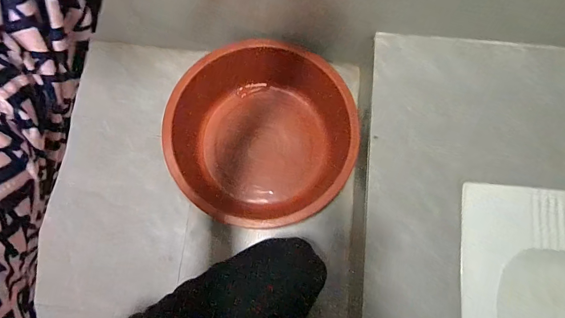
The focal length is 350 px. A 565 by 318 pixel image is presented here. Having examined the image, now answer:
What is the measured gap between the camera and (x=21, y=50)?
173 millimetres

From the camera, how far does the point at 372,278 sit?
0.655 m

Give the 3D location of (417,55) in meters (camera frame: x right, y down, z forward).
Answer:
(0.270, -0.207, 0.710)

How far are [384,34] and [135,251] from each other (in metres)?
0.710

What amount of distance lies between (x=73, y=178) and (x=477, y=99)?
0.882 m

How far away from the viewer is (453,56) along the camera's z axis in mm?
704

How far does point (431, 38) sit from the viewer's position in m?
0.708

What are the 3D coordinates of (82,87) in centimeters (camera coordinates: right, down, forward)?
(-46.5, -16.6, 80.2)

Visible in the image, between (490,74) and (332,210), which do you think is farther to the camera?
(332,210)

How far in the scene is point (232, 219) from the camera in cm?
67.4

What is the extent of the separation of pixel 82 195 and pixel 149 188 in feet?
0.498

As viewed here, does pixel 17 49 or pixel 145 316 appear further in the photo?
pixel 145 316

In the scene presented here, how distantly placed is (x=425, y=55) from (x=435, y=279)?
430mm

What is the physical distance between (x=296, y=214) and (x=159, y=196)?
33.9 cm

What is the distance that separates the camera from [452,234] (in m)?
0.655

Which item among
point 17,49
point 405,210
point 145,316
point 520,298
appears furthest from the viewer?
point 520,298

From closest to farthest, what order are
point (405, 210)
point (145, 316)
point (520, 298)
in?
point (145, 316) → point (405, 210) → point (520, 298)

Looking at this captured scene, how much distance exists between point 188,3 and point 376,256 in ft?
2.251

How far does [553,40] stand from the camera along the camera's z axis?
0.771 metres

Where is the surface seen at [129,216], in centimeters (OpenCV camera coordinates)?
(-35.4, 13.2, 79.7)

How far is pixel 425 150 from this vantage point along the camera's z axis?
690 mm

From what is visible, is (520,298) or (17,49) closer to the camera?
(17,49)

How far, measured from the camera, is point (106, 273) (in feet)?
2.501
